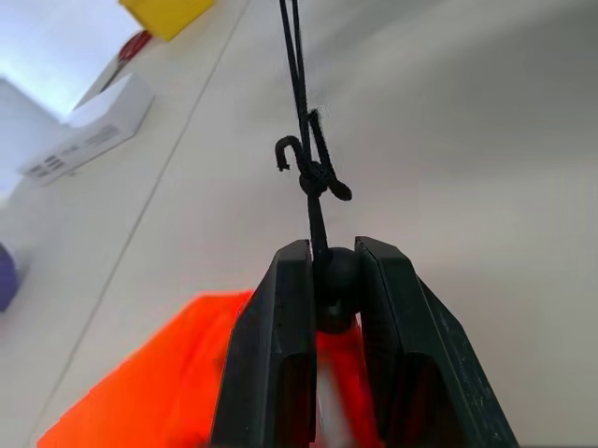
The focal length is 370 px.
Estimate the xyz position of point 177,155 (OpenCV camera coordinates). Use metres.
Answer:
(-0.098, -0.057, 0.300)

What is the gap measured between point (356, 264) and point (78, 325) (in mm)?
222

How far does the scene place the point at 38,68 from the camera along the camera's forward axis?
0.761 metres

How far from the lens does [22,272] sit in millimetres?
336

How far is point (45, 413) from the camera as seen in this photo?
0.205 m

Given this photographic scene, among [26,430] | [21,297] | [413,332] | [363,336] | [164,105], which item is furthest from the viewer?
[164,105]

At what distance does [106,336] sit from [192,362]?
10.1 cm

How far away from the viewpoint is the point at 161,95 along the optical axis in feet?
1.381

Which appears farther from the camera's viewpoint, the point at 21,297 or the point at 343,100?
the point at 21,297

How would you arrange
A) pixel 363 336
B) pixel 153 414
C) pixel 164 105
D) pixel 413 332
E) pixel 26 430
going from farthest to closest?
pixel 164 105 → pixel 26 430 → pixel 153 414 → pixel 363 336 → pixel 413 332

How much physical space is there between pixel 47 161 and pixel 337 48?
0.353 meters

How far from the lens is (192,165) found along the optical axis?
275 mm

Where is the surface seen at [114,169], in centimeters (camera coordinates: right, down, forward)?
(-18.1, -5.5, 36.0)

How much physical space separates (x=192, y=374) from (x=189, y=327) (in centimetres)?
2.0

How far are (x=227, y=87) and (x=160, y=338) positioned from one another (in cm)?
24.2

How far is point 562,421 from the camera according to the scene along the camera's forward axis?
0.290 ft

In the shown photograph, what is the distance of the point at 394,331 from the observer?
64mm

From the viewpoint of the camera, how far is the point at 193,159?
28.1 centimetres

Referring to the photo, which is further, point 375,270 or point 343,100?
point 343,100

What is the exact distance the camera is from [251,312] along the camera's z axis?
7.1 centimetres

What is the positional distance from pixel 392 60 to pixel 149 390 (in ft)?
0.678

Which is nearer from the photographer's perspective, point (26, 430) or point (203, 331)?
point (203, 331)

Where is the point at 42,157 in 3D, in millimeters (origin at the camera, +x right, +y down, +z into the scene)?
(-285, -76, 404)
